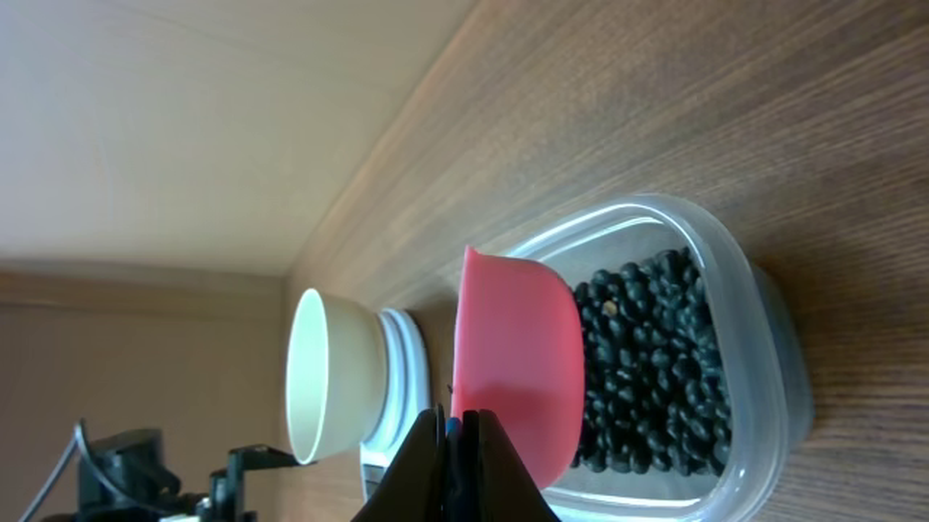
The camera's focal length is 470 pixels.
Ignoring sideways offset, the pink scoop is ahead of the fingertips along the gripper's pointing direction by 3.0cm.
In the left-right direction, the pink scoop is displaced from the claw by 1.7cm to the right.
